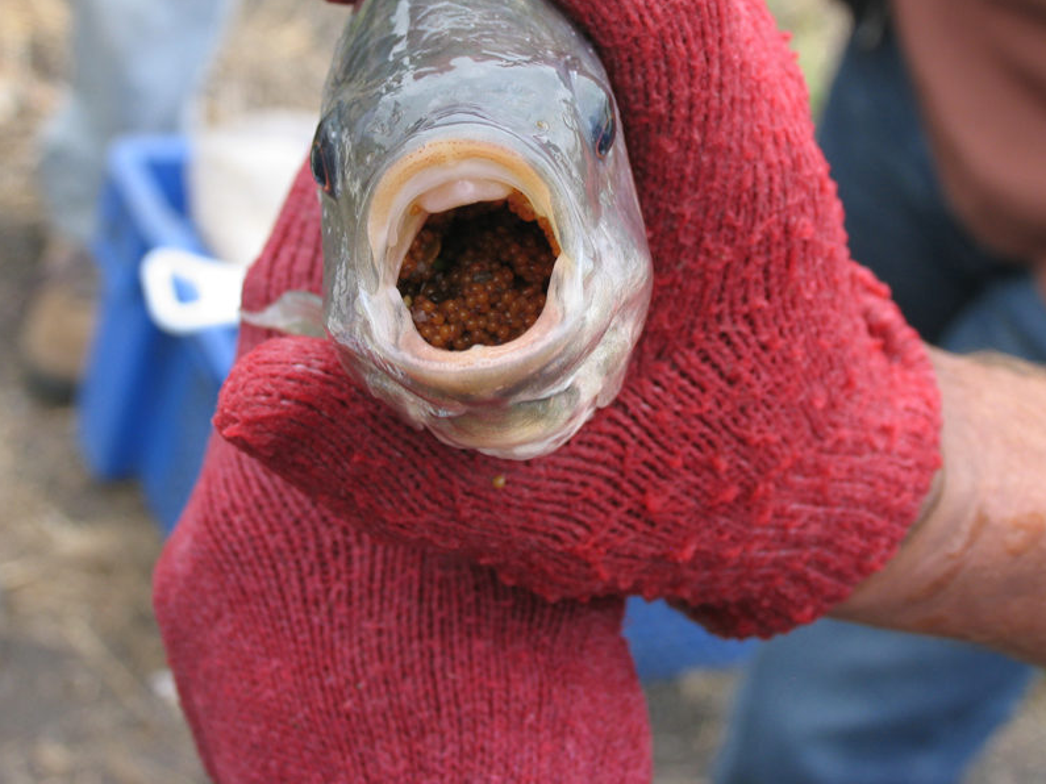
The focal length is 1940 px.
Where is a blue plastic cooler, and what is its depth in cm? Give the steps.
Location: (186, 384)
Edge pixels: (105, 297), (671, 675)
Apparent size = sqrt((671 - 105)^2 + (675 - 297)^2) = 681 px
Physical size: about 43.8 cm
Depth = focal length * physical size / apparent size = 1940 * 43.8 / 681 = 124.8 cm
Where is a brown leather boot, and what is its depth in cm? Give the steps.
Location: (59, 322)
Edge pixels: (49, 401), (70, 242)
Apparent size = sqrt((70 - 49)^2 + (401 - 242)^2) = 160 px
Physical size: about 11.7 cm
Depth = focal length * physical size / apparent size = 1940 * 11.7 / 160 = 141.9 cm
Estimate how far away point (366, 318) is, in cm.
66.5
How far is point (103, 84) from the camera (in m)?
1.392
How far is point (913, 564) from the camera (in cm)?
77.4
